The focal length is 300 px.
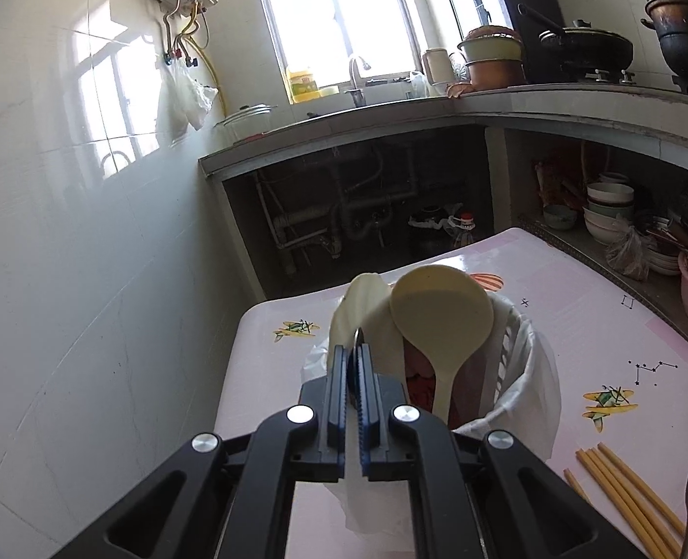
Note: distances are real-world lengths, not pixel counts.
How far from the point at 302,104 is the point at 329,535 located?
161.4 cm

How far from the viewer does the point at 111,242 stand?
1.496 ft

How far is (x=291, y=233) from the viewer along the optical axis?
5.249 ft

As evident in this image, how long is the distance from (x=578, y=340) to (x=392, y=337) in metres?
0.284

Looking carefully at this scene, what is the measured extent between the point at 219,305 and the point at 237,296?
169 mm

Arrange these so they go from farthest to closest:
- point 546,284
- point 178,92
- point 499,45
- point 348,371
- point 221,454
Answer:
point 178,92
point 499,45
point 546,284
point 348,371
point 221,454

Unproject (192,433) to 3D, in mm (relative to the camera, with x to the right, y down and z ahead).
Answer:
(-338, 341, 547)

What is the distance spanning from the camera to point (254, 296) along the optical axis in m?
1.238

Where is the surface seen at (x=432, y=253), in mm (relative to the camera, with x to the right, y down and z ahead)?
(371, -108, 1240)

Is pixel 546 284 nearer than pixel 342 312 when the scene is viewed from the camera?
No

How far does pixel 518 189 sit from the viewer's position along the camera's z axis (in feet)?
2.745

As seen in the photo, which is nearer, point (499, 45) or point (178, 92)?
point (499, 45)

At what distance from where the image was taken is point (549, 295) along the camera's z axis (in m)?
0.359

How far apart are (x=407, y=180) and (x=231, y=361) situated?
1.170 meters

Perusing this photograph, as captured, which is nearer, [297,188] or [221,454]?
[221,454]

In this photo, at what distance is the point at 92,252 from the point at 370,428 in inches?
22.13

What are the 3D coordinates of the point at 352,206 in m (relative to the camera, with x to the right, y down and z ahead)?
(0.039, -0.340, 1.390)

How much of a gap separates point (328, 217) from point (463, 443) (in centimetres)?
150.8

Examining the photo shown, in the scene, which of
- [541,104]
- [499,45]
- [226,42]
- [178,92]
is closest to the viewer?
[541,104]

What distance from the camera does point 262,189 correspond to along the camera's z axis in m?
1.442

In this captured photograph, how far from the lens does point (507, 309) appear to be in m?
0.134

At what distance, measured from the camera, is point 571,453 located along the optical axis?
0.175m

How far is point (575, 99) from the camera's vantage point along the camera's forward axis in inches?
14.82
